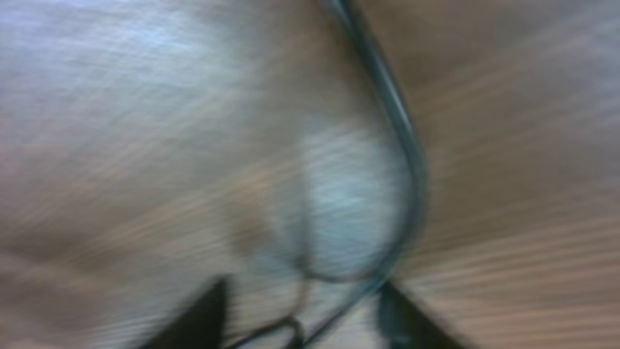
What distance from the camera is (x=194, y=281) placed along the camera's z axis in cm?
11.3

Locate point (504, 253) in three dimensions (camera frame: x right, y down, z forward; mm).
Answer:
(49, 20, 77)

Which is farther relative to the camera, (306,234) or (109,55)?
(306,234)

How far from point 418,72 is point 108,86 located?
6.1 centimetres

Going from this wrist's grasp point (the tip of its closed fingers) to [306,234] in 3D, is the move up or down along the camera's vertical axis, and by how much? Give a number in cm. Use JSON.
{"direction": "up", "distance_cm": 1.9}

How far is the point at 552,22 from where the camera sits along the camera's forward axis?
0.146ft

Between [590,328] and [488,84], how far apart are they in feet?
0.289

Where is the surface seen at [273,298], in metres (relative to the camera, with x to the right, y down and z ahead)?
(-0.012, 0.044, 0.111)

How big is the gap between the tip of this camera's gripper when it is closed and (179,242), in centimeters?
4.2

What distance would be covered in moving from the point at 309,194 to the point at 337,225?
0.012m

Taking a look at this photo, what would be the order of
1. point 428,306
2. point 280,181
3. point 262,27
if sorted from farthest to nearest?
point 428,306 > point 280,181 > point 262,27

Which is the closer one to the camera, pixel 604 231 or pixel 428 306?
pixel 604 231

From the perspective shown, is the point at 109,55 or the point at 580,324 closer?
the point at 109,55

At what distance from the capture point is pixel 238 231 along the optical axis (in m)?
0.089

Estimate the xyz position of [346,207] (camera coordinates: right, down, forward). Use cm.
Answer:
(0.9, 0.8, 7.6)

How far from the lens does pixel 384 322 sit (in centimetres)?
7.8

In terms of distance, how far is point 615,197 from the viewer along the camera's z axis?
0.061 meters

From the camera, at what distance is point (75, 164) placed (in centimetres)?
8.2

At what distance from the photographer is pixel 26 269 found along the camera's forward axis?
13.2 cm

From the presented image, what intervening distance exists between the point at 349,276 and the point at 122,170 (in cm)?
7.0

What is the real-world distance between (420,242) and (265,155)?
45 millimetres

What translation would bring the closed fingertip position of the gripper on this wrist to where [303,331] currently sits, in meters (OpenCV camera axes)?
(-0.001, 0.027, 0.029)

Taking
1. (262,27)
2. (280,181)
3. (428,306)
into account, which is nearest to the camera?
(262,27)

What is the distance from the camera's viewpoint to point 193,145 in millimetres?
71

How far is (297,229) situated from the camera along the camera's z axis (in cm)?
8.4

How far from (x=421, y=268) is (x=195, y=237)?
0.066m

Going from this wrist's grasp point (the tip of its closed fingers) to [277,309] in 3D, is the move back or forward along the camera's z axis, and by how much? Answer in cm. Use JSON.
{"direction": "forward", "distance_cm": 2.2}
